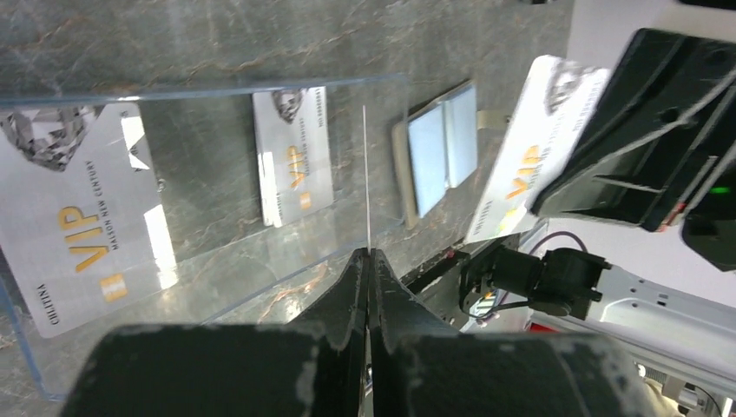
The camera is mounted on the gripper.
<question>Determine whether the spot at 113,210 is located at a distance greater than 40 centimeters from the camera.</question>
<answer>No</answer>
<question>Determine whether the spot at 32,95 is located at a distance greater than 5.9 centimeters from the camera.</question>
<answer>Yes</answer>
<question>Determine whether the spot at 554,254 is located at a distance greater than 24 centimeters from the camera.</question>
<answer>Yes</answer>
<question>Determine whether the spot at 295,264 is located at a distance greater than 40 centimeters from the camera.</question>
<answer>No</answer>
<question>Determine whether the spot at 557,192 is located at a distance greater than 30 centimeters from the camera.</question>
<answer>No</answer>
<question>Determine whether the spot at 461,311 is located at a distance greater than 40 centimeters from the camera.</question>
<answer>Yes</answer>
